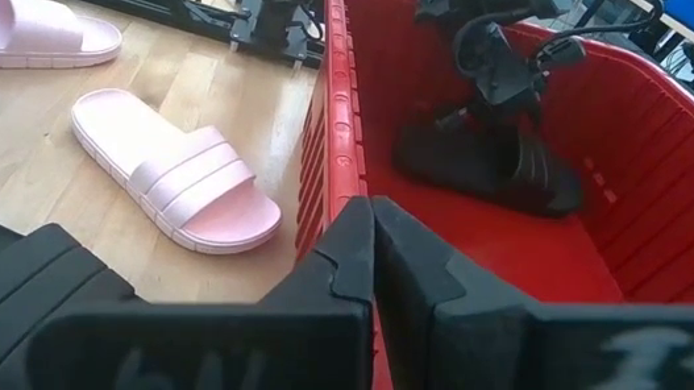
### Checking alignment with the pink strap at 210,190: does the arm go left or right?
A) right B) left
B

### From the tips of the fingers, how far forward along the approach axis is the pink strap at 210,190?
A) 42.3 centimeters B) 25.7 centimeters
B

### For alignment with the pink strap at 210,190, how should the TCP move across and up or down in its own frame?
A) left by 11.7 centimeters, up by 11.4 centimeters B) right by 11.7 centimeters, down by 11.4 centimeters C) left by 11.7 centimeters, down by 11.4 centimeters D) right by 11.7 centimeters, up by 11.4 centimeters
C

